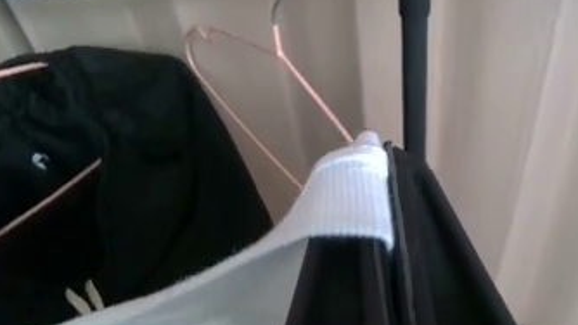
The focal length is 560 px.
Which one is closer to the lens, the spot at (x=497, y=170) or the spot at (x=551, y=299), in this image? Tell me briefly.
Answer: Closer: the spot at (x=497, y=170)
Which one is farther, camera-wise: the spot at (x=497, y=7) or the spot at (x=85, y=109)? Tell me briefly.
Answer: The spot at (x=497, y=7) sits farther back.
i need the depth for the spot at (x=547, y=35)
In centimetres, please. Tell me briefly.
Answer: Close to 68.2 cm.
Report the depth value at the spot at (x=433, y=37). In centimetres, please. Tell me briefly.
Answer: Looks like 71.0 cm.
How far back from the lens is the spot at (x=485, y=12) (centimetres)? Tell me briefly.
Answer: Depth: 67.5 cm.
